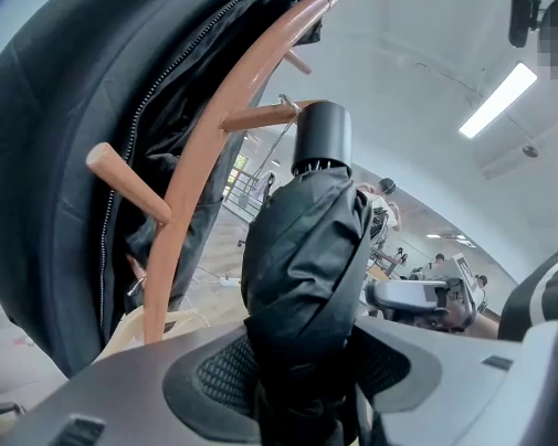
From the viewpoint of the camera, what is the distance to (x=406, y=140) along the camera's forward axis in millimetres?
2411

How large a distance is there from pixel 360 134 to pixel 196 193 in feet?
11.752

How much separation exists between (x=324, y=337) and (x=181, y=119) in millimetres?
251

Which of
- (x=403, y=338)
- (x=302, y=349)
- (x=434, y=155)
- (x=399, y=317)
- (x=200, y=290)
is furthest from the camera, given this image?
(x=434, y=155)

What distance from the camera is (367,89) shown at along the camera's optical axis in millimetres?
2386

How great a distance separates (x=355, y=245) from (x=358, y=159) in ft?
11.543

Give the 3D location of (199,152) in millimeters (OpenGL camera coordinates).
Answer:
(-73, 64, -143)

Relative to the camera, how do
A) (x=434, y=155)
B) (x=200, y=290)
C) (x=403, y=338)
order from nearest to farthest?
(x=403, y=338), (x=200, y=290), (x=434, y=155)

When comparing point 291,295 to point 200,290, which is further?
point 200,290

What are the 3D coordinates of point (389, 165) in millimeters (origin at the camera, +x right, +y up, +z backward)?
(2075, 1161, -2720)

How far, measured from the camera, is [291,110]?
127mm

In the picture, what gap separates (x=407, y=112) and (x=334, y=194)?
359.9 cm

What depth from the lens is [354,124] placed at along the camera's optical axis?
2.844 m

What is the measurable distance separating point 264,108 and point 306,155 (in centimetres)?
6.4

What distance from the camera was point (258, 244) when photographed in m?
0.095

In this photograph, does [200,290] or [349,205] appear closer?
[349,205]

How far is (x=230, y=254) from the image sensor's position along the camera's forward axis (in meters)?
2.168

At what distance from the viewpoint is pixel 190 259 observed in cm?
22.8

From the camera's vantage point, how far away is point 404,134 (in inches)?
93.60

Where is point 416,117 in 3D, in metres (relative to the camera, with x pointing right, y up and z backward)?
(2.317, 1.937, -2.114)

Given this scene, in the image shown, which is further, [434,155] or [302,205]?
[434,155]

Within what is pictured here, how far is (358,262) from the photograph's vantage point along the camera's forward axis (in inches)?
3.33

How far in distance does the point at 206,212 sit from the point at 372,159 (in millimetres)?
3483
